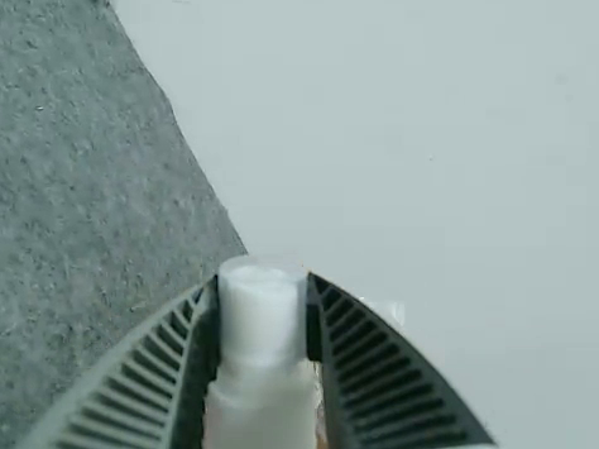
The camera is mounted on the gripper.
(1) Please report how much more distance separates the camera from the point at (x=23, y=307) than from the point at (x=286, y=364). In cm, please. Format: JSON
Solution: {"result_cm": 11.0}
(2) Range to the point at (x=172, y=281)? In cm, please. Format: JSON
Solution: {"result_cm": 35.2}
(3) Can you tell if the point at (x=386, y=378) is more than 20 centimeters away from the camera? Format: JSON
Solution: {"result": false}
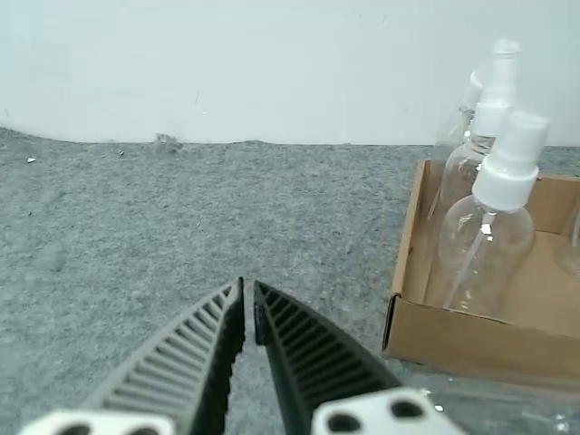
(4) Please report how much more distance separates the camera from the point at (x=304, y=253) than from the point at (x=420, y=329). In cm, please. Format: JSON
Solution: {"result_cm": 12.4}
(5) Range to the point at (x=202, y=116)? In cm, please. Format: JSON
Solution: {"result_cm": 56.7}
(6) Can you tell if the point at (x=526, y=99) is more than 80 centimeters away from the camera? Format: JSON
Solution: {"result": false}
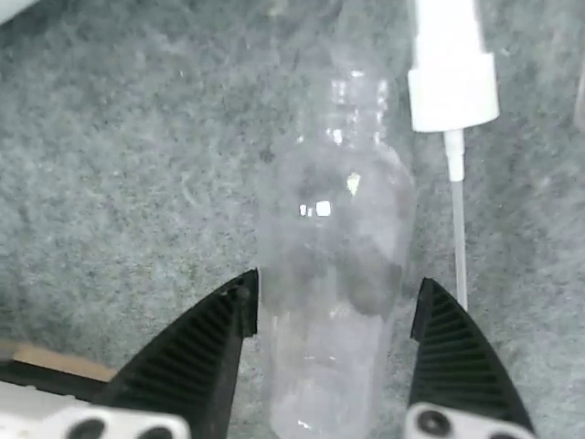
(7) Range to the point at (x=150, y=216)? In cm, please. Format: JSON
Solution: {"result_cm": 14.1}
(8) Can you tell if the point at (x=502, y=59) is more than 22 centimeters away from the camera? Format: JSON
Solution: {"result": false}
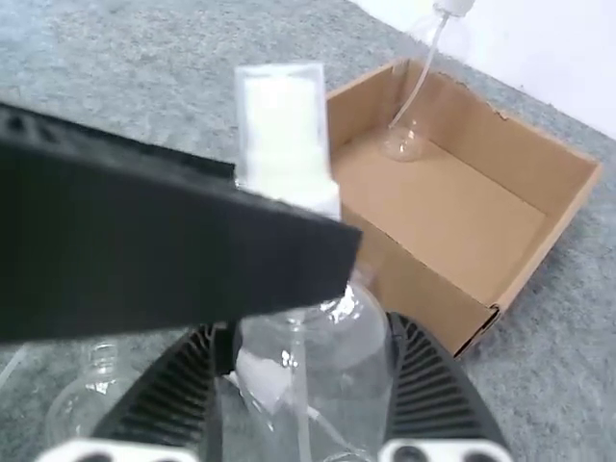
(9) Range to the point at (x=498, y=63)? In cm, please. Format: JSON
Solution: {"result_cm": 42.7}
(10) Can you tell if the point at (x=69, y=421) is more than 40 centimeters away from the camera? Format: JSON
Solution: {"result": false}
